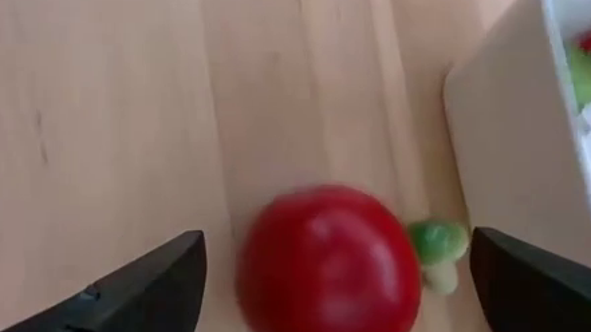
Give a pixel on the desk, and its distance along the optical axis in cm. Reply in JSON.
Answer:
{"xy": [40, 98], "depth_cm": 18.8}

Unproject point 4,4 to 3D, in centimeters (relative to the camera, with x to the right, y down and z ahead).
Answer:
(-12.7, -7.1, 19.2)

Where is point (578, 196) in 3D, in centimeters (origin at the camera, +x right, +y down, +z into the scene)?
(8.9, 0.9, 13.7)

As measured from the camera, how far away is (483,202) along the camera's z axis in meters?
0.19

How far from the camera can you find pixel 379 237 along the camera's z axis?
5.70 inches

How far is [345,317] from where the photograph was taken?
5.35 inches

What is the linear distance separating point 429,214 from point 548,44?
3.68 inches

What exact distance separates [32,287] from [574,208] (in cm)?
20.2

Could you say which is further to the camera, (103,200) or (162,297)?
(103,200)

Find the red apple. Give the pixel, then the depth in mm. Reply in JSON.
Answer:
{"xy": [329, 277], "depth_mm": 137}

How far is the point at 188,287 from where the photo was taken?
3.67 inches

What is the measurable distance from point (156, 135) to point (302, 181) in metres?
0.07

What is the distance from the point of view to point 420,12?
22.5 cm

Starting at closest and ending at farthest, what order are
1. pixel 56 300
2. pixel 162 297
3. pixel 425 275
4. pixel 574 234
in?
pixel 162 297 < pixel 574 234 < pixel 56 300 < pixel 425 275

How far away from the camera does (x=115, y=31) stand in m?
0.20

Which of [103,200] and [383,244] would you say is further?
[103,200]

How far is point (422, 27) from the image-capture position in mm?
224

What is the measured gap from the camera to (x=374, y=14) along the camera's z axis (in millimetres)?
221

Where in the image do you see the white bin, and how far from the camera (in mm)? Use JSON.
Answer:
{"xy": [509, 138], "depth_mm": 168}

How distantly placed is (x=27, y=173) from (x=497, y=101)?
194 millimetres
